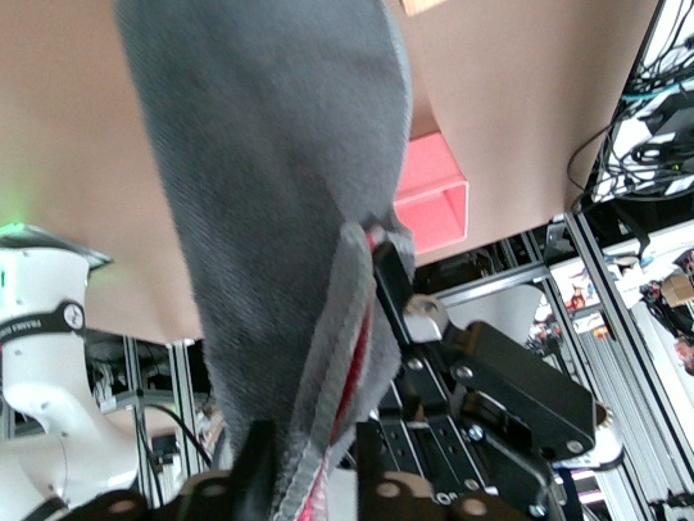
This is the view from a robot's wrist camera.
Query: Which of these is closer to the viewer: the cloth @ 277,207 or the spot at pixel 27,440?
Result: cloth @ 277,207
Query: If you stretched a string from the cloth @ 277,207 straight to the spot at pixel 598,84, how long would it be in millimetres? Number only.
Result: 794
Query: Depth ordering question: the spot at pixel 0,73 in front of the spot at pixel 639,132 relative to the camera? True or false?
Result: True
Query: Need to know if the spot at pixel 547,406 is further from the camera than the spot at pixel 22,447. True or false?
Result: False
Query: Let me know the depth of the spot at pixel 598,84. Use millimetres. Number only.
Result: 796
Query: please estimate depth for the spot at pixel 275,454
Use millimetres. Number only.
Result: 150
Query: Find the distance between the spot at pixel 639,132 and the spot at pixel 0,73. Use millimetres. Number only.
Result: 1057
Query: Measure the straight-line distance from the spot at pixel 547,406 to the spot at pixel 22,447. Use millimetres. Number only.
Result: 704
